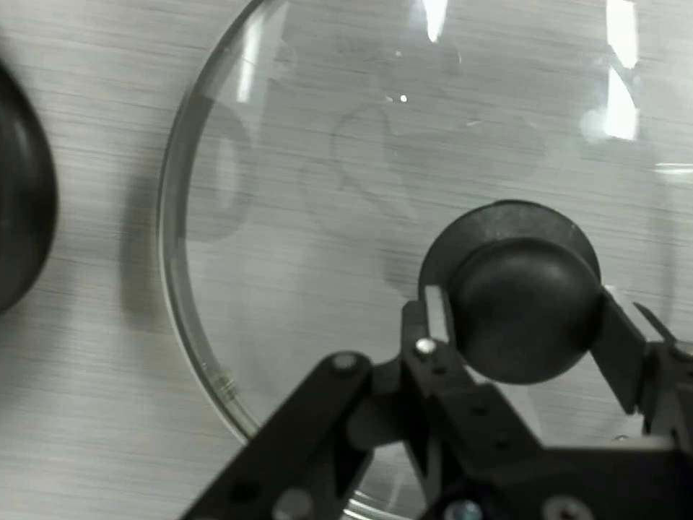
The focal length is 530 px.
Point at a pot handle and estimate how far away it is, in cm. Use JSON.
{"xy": [13, 188], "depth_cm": 12.7}
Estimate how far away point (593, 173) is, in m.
0.242
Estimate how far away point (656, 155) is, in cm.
24.1
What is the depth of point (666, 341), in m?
0.131
